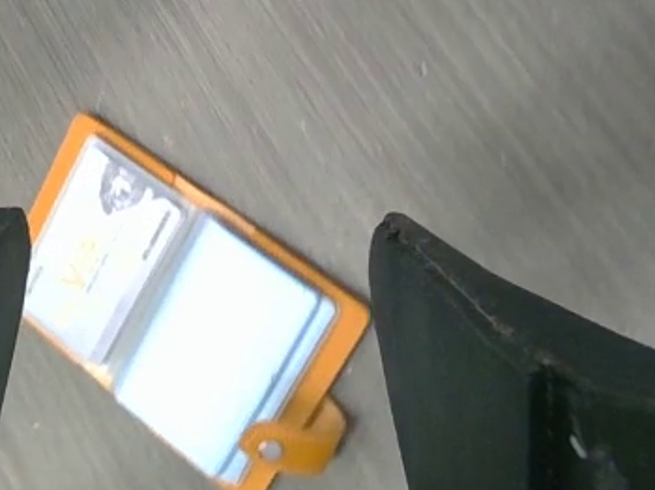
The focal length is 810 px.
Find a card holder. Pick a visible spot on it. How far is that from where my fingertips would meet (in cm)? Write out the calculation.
Where the fingertips would meet: at (193, 230), depth ≈ 14.9 cm
Card holder: at (199, 318), depth ≈ 33.8 cm
Ahead = object depth − fingertip depth = 33.8 − 14.9 = 18.9 cm
Right of the fingertips ≈ -0.1 cm
Down from the fingertips ≈ 6.0 cm
Straight-line distance = √(ahead² + right² + down²) = √(18.9² + (-0.1)² + 6.0²) = 19.8 cm
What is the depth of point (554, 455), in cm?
7.1
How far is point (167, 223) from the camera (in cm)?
34.6
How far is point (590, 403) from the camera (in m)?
0.065
